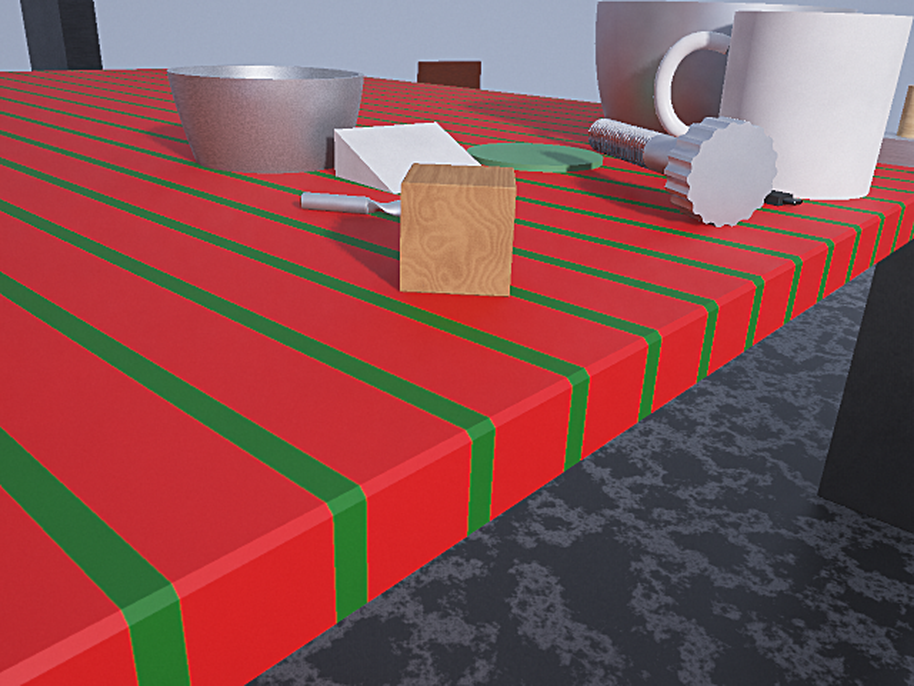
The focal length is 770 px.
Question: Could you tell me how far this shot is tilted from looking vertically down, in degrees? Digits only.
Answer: 67

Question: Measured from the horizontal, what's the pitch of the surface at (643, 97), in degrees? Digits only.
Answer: 74

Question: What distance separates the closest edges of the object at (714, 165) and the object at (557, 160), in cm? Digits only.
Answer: 1.9

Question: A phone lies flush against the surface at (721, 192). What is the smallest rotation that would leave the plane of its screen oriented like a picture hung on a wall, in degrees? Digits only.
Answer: 0

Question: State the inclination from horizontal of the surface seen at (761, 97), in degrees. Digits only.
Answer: 89

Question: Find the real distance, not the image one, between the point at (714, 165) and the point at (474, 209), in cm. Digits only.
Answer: 15.2

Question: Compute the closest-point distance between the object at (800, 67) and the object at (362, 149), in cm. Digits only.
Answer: 11.8

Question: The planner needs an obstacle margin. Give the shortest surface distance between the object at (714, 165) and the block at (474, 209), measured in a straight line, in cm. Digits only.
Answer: 10.5

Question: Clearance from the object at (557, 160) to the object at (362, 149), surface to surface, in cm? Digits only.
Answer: 2.6

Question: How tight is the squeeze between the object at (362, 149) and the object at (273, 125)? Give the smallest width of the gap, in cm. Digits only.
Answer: 1.1

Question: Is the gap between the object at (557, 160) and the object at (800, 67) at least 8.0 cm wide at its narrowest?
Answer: no

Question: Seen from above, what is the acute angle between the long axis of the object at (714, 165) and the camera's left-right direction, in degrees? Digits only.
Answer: 72

